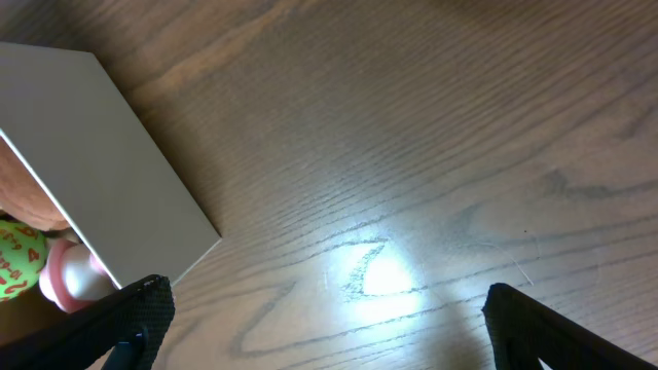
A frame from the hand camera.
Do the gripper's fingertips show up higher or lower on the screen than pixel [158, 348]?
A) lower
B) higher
B)
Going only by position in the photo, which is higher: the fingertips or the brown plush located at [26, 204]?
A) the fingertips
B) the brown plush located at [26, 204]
B)
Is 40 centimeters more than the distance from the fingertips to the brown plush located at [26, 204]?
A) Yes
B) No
A)
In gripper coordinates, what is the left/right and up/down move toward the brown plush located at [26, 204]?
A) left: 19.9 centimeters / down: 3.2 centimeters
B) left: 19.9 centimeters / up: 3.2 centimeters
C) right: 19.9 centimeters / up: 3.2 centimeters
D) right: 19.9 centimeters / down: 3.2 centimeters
A)
